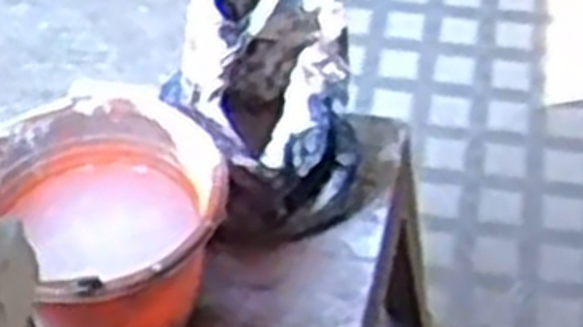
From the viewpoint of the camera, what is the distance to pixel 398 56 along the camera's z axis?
2.159 meters

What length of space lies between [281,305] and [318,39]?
30.3 centimetres

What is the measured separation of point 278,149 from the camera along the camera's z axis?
1378mm

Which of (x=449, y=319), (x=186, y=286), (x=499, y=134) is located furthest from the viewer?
(x=499, y=134)

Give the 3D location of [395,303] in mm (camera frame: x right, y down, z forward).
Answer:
(147, 198, 1796)

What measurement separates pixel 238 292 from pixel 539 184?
762 mm

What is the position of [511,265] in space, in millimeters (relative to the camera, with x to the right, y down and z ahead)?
(330, 152, 1900)

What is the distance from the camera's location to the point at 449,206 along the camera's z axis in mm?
2021

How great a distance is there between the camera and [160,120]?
134.6 centimetres

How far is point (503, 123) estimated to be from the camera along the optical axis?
2070 millimetres

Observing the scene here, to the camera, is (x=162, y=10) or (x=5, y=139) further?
(x=162, y=10)

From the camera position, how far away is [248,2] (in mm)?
1392

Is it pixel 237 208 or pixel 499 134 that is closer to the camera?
pixel 237 208

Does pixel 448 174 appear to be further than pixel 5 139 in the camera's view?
Yes

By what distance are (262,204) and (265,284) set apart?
0.088 m

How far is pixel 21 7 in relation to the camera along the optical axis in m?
2.354

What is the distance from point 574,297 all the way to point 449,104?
40.6cm

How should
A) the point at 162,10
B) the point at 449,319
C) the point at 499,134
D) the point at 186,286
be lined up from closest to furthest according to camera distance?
the point at 186,286 → the point at 449,319 → the point at 499,134 → the point at 162,10

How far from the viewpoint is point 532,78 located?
2.111 meters

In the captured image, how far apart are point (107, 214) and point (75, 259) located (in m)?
0.058

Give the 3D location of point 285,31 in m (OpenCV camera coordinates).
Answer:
(-0.007, -0.151, 1.431)

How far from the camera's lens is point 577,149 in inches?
80.22

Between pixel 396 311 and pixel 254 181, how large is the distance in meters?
0.493
